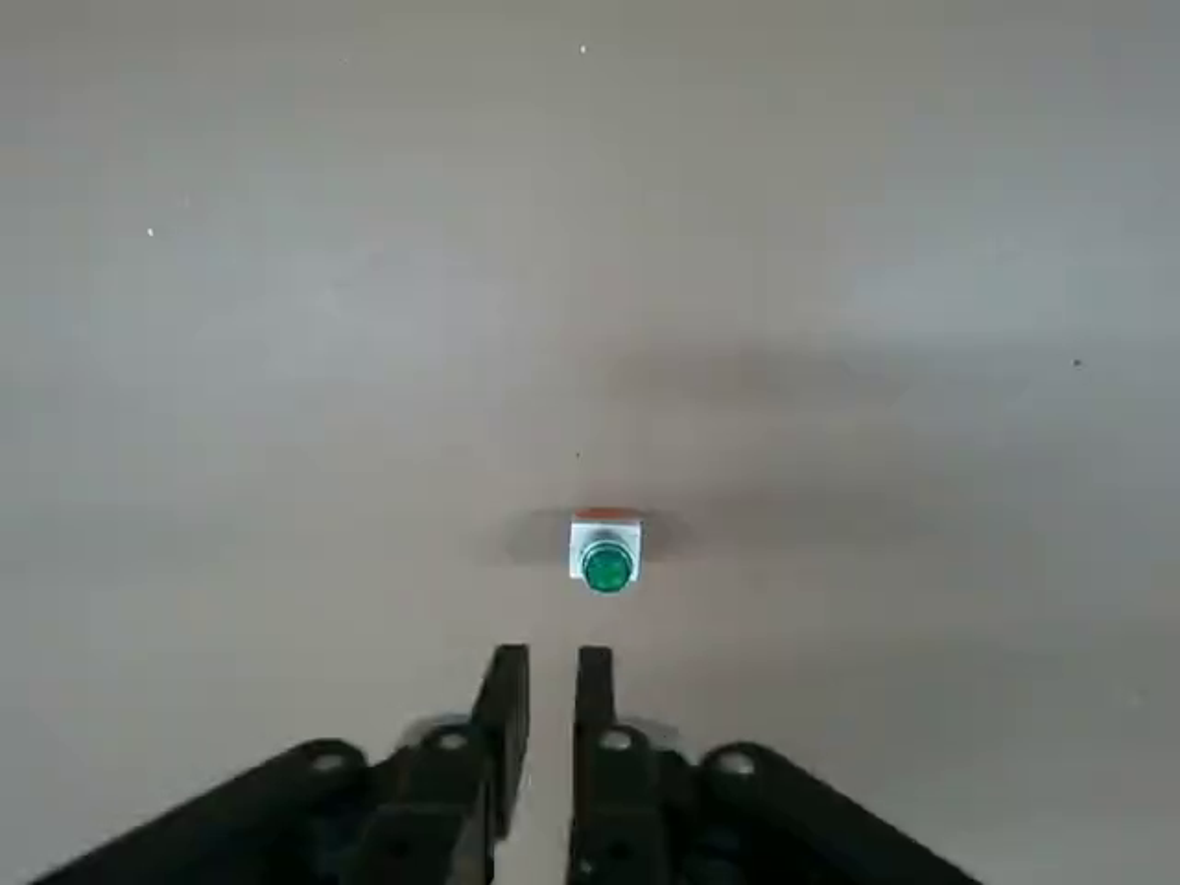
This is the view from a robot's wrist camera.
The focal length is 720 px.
### Please report the distance between the lens and the green button switch.
34.9 cm

### How wide should I open the fingers to get around the green button switch?
2.5 cm

